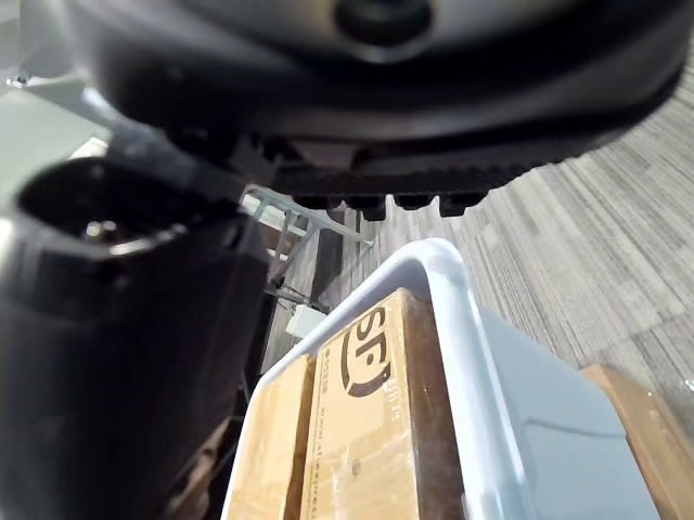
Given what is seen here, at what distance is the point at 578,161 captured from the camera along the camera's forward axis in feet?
2.604

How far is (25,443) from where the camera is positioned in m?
0.044

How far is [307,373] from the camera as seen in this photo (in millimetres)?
333

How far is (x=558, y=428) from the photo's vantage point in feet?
0.699

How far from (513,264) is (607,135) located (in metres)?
0.866

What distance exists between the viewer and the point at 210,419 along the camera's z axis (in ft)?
0.214

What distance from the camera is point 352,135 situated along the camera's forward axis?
0.174 feet

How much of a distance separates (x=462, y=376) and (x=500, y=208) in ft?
2.873

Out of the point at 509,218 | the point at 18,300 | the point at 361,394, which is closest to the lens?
the point at 18,300

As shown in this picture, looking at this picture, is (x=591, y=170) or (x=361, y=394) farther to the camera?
(x=591, y=170)

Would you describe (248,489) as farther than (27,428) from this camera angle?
Yes

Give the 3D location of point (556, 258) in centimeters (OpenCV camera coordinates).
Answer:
(46.2, -1.6, 75.5)

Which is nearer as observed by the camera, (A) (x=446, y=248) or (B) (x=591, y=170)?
(A) (x=446, y=248)

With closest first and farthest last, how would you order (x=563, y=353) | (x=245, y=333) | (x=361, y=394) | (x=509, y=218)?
1. (x=245, y=333)
2. (x=361, y=394)
3. (x=563, y=353)
4. (x=509, y=218)

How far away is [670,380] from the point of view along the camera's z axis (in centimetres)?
51.4

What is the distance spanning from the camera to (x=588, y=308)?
66.1 centimetres

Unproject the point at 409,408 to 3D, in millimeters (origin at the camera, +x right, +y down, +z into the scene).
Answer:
(32, 86, 196)

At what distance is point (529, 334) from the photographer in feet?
2.439

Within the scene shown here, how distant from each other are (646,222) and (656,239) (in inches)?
1.69

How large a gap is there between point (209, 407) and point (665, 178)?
0.865 m

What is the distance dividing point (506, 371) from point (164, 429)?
0.601 feet

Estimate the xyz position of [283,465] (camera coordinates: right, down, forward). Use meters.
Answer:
(-0.064, 0.179, 0.293)

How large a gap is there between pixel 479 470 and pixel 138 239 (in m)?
0.164
